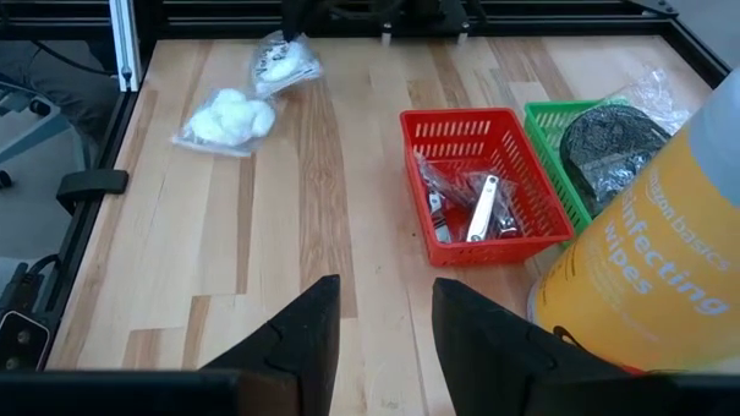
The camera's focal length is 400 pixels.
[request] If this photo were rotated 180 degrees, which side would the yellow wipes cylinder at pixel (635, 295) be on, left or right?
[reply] left
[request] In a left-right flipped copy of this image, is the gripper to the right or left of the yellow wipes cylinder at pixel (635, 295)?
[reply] right
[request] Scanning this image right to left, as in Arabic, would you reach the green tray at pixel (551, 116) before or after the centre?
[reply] before
